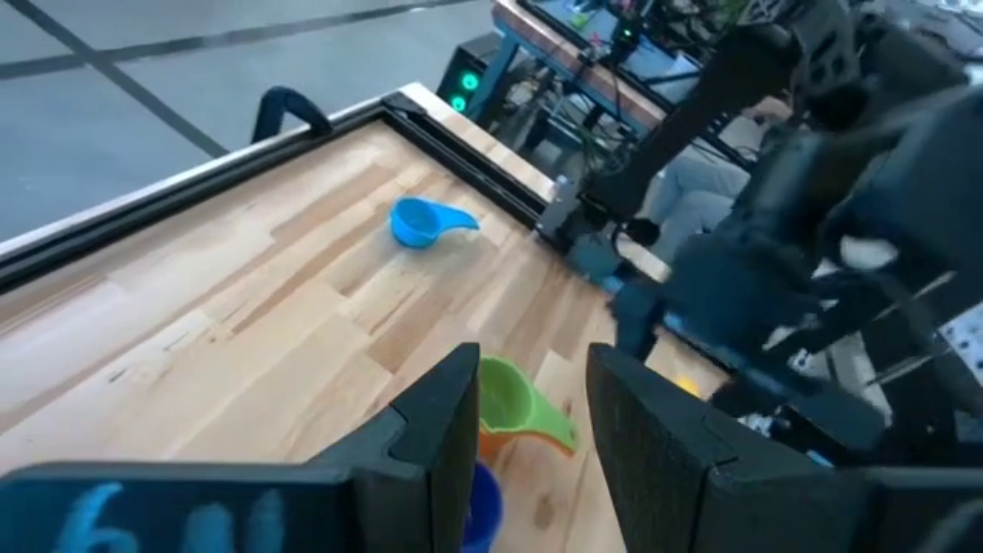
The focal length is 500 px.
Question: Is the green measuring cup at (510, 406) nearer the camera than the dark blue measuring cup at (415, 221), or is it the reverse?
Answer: The green measuring cup.

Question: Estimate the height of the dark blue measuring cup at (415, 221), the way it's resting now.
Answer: Roughly 32 millimetres.

